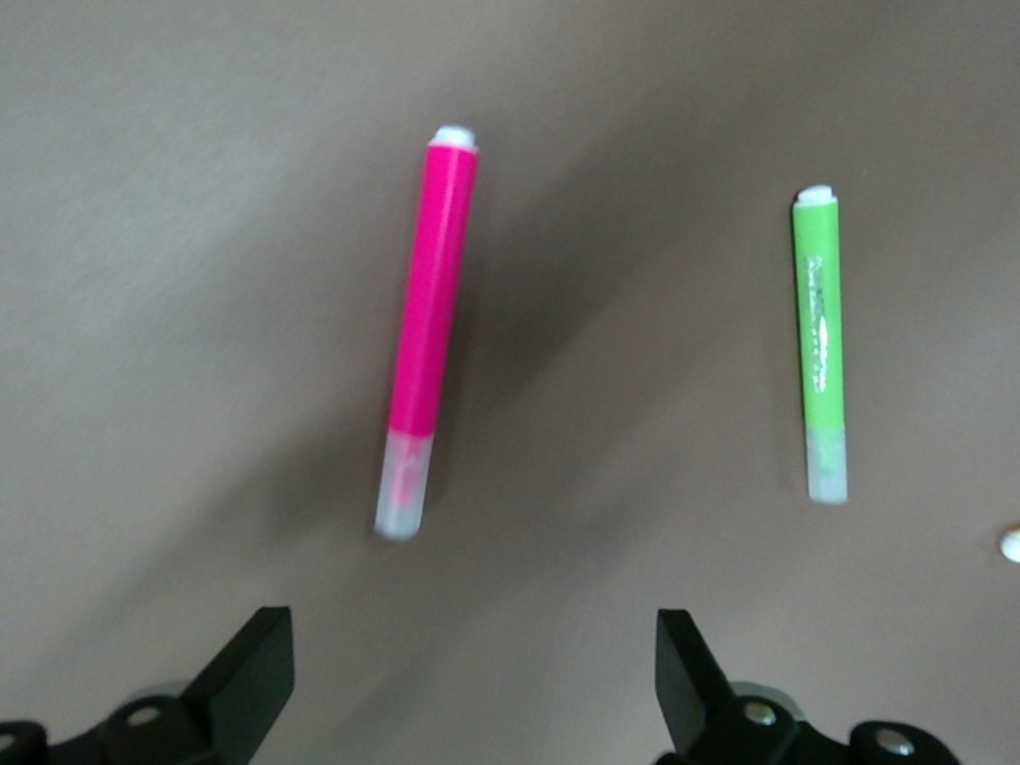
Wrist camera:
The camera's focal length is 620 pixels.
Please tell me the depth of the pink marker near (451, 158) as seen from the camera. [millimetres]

roughly 190 mm

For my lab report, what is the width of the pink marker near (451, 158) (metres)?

roughly 0.015 m

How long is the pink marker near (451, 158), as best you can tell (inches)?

roughly 5.5 in

